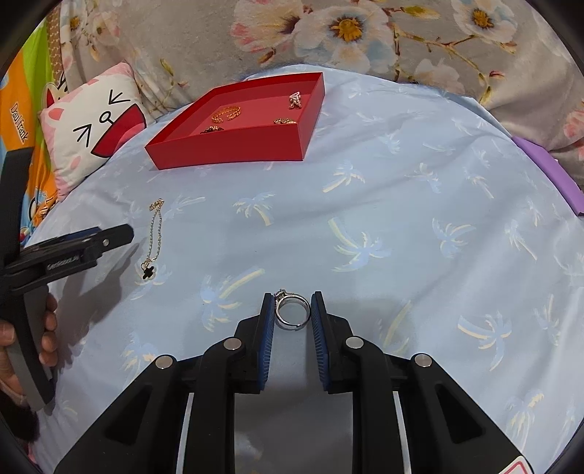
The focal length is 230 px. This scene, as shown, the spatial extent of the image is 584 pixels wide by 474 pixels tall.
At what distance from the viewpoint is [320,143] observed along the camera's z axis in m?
0.269

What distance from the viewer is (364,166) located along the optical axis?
0.228 meters

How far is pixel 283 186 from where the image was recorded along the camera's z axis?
0.720ft

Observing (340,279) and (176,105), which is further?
(176,105)

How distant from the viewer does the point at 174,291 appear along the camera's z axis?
0.502 feet

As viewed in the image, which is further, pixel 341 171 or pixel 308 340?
pixel 341 171

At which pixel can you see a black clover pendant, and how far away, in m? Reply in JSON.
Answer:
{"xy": [148, 272], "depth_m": 0.167}

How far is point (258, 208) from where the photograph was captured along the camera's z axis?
0.661 ft

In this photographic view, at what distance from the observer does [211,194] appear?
0.228 m

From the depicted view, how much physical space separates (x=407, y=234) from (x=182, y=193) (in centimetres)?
24.1

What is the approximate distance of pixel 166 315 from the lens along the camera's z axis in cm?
14.0

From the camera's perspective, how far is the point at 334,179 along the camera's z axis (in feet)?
0.712

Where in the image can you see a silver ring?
(292, 308)

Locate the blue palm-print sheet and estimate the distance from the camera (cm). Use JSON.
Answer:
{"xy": [402, 204], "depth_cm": 18.2}

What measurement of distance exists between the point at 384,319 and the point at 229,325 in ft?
0.312

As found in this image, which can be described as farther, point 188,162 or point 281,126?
point 188,162

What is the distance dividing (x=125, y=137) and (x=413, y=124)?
68.1 cm

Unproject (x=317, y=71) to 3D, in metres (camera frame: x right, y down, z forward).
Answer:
(0.052, -0.376, 0.382)

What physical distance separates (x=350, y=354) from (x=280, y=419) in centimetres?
6.1

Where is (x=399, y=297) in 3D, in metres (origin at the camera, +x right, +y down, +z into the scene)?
(0.067, 0.033, 0.129)
